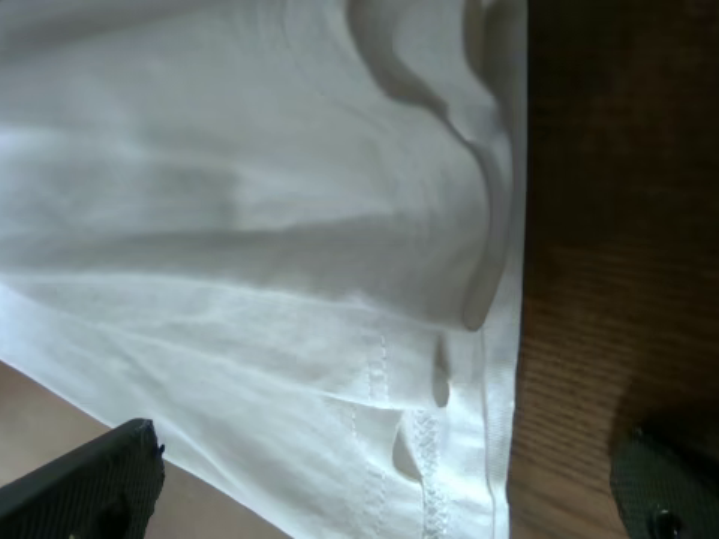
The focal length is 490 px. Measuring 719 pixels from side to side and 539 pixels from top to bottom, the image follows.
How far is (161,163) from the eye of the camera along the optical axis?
0.515 feet

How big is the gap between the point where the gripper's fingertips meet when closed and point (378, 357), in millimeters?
33

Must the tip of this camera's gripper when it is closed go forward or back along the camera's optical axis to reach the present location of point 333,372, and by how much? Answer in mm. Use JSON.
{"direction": "forward", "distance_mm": 43}

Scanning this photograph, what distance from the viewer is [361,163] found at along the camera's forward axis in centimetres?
11.1

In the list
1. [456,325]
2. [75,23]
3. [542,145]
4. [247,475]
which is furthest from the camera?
[247,475]

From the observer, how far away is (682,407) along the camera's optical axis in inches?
3.41

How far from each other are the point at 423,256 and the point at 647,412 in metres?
0.06

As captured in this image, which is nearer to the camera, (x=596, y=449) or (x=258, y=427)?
(x=596, y=449)

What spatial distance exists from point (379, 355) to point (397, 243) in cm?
3.1

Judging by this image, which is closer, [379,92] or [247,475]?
[379,92]

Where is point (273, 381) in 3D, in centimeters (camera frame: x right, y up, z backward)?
(-2.7, -3.5, -15.7)

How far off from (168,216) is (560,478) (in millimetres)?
137

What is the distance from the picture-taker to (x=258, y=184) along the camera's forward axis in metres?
0.14

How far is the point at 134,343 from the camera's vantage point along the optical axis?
202 millimetres

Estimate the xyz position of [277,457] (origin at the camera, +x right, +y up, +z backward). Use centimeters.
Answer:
(-2.8, -6.6, -17.2)

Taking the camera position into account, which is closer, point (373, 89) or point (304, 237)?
point (373, 89)

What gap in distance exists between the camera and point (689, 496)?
0.230 ft

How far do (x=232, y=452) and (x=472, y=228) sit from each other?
140mm

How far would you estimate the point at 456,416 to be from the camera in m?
0.12

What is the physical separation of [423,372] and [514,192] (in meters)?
0.05

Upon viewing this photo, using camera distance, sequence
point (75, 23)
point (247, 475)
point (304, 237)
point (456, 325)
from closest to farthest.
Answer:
1. point (456, 325)
2. point (304, 237)
3. point (75, 23)
4. point (247, 475)

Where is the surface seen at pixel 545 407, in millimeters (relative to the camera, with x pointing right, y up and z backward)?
(41, -31, -105)

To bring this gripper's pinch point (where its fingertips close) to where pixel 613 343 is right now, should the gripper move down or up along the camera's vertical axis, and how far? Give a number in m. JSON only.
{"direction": "up", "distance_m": 0.020}

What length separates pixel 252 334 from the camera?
6.08 inches

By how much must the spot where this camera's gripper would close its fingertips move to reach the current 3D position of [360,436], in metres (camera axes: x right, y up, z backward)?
(-0.005, -0.014, -0.046)

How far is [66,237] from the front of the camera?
0.673 feet
